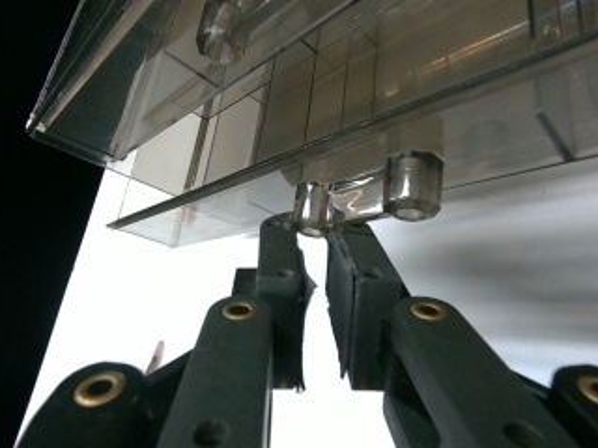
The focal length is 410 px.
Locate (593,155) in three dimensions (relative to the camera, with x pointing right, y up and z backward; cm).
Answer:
(6.9, 1.6, -9.9)

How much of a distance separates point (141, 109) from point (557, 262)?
11.2cm

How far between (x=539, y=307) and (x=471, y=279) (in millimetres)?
18

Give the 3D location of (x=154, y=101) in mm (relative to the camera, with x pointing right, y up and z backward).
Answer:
(-35, 30, -97)

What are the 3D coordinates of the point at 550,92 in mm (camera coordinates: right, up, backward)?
(46, 24, -77)

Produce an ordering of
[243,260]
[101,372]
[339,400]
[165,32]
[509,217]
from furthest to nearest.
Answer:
1. [243,260]
2. [339,400]
3. [509,217]
4. [165,32]
5. [101,372]

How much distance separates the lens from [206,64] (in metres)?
0.09

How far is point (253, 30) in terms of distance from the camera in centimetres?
6.8

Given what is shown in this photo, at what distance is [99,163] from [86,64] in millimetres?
66

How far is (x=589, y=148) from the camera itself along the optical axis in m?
0.09

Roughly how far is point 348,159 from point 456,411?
7.4 centimetres

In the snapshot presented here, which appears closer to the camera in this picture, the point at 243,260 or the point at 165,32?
the point at 165,32

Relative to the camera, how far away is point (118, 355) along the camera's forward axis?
0.27 meters

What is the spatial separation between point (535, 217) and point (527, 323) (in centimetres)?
2.8

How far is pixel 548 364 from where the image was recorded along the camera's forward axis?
9.9 cm

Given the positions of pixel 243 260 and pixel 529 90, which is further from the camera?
pixel 243 260

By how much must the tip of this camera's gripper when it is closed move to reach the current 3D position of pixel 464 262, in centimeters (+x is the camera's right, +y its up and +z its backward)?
(4.6, -0.3, -0.9)

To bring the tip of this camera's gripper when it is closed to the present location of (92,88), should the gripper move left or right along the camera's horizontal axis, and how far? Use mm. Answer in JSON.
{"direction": "left", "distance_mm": 61}

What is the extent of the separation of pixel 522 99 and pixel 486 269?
0.174 feet

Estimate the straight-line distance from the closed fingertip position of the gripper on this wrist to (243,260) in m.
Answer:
0.09

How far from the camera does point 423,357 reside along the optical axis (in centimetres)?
6.0

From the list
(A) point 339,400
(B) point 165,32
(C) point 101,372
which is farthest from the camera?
(A) point 339,400

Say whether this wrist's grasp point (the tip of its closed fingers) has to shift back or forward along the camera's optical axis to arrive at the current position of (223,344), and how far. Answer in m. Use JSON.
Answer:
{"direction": "back", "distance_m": 0.051}

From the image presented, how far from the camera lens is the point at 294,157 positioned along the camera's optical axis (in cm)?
12.2

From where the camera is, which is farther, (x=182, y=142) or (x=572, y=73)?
(x=182, y=142)

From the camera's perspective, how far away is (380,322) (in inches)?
3.03

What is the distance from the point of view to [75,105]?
121mm
